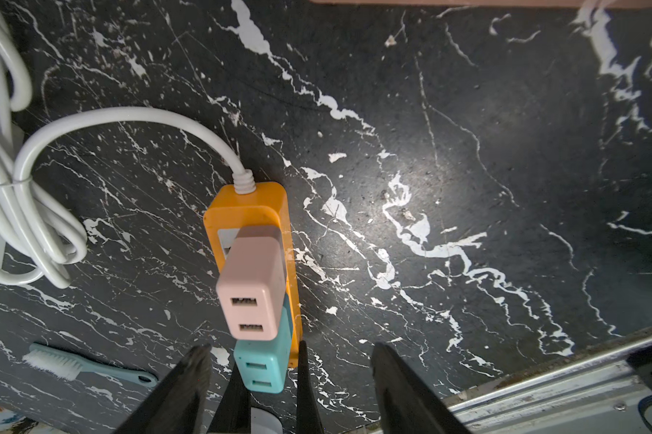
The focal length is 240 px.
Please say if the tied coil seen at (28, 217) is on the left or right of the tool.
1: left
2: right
1
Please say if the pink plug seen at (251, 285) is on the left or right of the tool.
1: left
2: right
1
